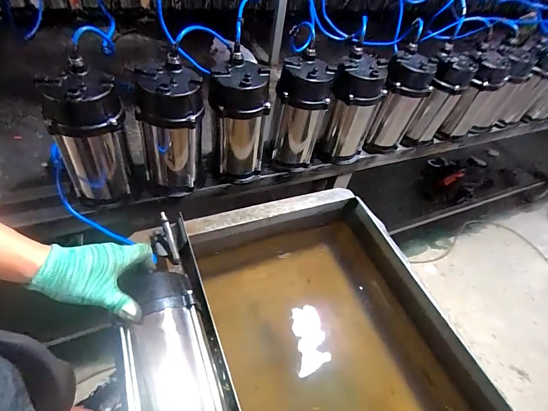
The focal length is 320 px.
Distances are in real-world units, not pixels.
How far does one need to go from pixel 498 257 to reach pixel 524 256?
7.26 inches

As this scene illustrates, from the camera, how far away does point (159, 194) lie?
28.03 inches

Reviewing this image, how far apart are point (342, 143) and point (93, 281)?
65.5 cm

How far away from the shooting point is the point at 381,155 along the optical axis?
3.029 feet

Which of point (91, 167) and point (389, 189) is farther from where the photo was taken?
point (389, 189)

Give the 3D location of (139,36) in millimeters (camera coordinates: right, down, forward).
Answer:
(-486, -614, 1154)

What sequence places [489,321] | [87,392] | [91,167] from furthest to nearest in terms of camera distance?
[489,321]
[87,392]
[91,167]

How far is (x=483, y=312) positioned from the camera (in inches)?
56.22

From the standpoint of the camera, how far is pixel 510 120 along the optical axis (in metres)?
1.076

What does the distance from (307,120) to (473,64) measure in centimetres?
46.5

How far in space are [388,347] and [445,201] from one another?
1462 millimetres

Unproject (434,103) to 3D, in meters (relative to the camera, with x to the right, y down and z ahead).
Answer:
(0.425, -0.271, 0.844)

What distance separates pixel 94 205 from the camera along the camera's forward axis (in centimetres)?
65.1

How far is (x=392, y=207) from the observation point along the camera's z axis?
2.039m

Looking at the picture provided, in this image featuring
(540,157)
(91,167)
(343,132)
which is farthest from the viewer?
(540,157)

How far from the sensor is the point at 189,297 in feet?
1.503

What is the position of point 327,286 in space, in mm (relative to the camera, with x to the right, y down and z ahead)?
(136, 203, 803)

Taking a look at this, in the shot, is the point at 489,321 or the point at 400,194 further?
the point at 400,194

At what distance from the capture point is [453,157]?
192.7cm

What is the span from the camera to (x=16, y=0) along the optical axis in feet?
3.629

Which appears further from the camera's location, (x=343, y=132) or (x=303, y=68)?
(x=343, y=132)

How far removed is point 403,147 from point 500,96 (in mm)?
323

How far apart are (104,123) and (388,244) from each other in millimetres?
626
